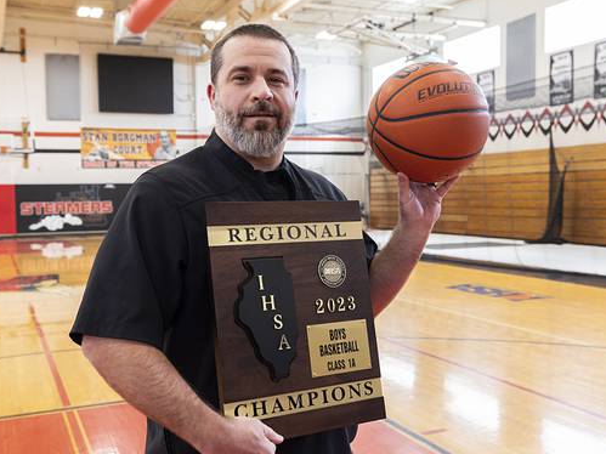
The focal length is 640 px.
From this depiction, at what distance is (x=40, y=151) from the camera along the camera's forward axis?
1745 cm

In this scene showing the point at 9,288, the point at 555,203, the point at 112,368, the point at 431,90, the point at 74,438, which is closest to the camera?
the point at 112,368

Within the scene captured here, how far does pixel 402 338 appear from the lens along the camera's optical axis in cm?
562

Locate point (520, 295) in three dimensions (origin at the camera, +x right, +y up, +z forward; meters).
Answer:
(2.57, -0.81, 7.70)

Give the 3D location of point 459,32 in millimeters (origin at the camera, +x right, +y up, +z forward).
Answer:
(4114, 5133, 17132)

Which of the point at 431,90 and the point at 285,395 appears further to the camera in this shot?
the point at 431,90

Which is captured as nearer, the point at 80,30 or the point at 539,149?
the point at 539,149

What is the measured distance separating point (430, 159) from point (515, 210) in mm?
13599

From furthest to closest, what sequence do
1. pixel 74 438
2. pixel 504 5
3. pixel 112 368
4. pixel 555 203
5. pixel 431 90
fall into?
pixel 504 5 > pixel 555 203 > pixel 74 438 > pixel 431 90 > pixel 112 368

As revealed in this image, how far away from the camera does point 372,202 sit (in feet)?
48.5

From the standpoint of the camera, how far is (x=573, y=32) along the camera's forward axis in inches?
546

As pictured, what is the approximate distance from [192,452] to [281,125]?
27.4 inches

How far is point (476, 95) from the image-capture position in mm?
2007

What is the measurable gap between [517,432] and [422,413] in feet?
1.79

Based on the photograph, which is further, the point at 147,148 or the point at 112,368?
the point at 147,148

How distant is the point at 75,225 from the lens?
59.0 feet

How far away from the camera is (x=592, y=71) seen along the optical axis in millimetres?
13343

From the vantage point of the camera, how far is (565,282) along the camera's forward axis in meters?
8.66

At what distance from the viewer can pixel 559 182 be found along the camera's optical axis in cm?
1357

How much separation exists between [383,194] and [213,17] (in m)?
7.58

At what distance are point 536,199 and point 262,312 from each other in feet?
46.4

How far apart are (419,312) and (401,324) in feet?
2.14

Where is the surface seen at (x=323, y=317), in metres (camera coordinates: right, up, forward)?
(0.04, -0.18, 1.31)
